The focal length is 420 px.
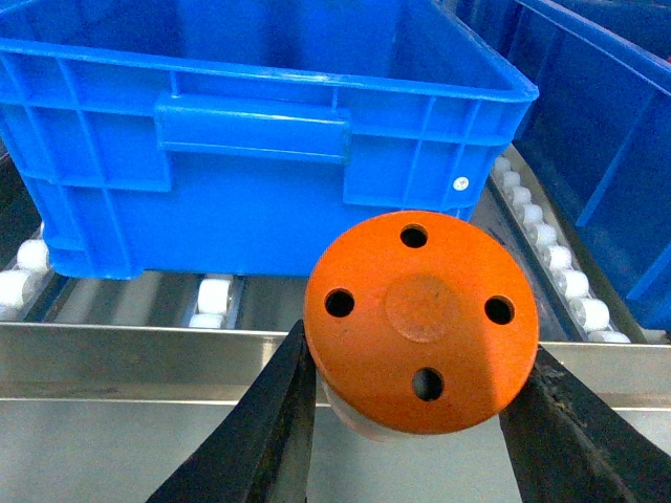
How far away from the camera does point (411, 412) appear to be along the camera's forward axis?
6.9cm

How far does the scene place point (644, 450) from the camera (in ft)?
0.21

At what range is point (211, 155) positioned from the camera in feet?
0.78

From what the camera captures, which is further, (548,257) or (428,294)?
(548,257)

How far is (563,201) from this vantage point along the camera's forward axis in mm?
445

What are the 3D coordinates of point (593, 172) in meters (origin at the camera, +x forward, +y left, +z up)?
(0.402, -0.242, 0.085)

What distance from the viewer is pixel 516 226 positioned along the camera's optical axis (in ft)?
1.53

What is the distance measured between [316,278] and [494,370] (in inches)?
1.37

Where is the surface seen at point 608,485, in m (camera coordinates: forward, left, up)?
(0.060, -0.038, -0.033)

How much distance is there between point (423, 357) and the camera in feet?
0.23

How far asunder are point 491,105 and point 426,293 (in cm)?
19.7

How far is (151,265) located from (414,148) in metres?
0.20

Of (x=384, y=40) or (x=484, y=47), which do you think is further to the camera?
(x=384, y=40)

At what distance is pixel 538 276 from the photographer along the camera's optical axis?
41.3 centimetres

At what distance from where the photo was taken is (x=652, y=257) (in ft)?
1.06

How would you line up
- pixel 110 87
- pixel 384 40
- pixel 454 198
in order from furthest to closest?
pixel 384 40, pixel 454 198, pixel 110 87

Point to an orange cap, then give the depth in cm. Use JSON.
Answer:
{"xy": [419, 320], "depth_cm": 7.2}

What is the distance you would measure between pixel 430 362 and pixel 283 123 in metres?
0.17
